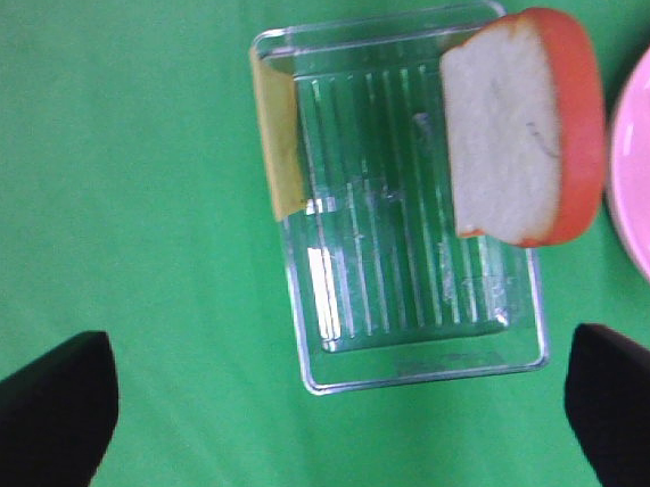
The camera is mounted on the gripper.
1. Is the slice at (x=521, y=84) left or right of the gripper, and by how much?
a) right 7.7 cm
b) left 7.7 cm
a
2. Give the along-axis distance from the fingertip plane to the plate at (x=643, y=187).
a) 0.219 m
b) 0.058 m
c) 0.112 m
a
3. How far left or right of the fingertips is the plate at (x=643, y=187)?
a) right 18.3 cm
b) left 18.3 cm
a
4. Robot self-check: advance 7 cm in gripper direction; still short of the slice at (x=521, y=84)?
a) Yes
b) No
a
